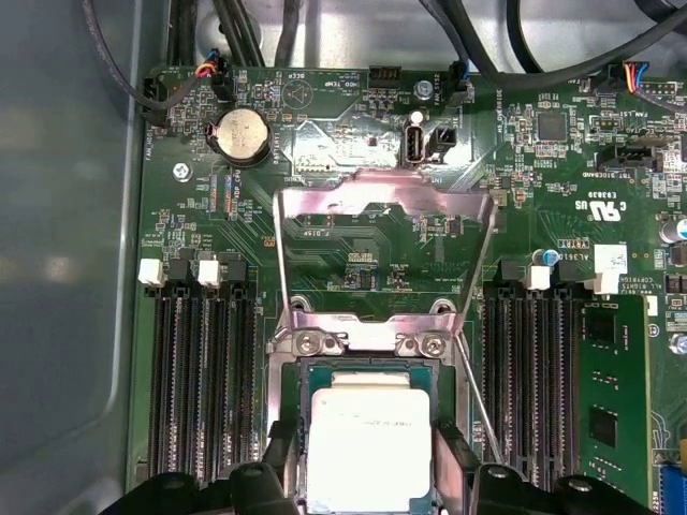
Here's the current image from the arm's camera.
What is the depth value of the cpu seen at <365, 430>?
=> About 5.8 inches.
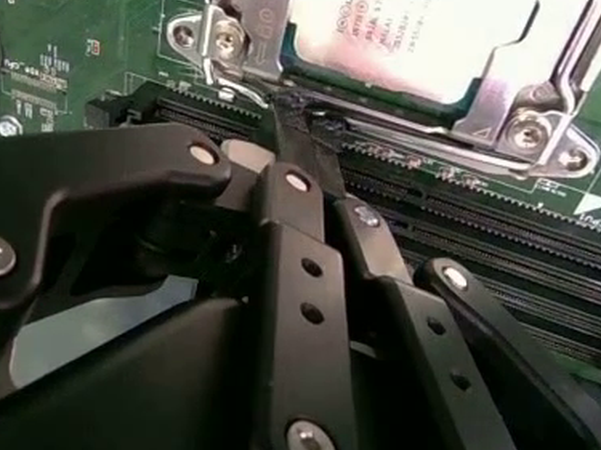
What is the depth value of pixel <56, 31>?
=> About 6.3 inches.
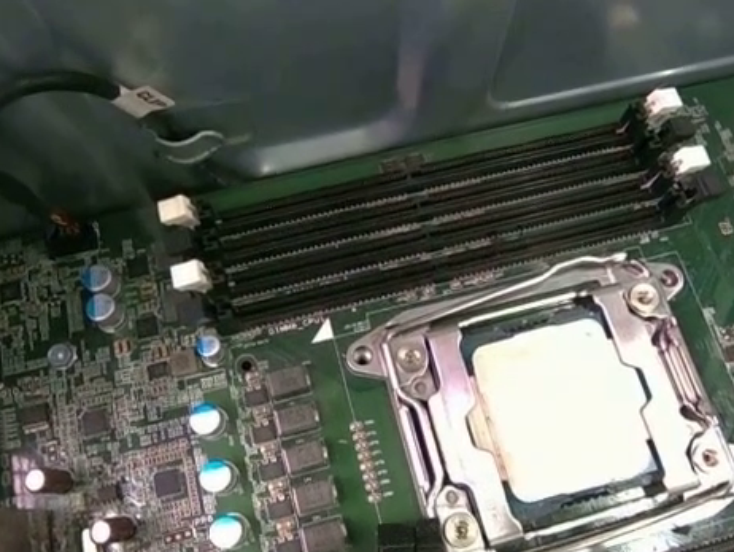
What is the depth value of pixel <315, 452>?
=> About 6.3 inches.
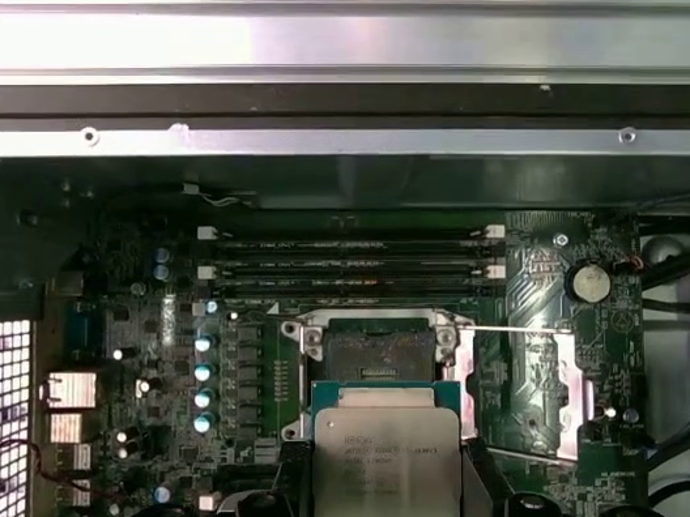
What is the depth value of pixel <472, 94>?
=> About 5.1 inches.
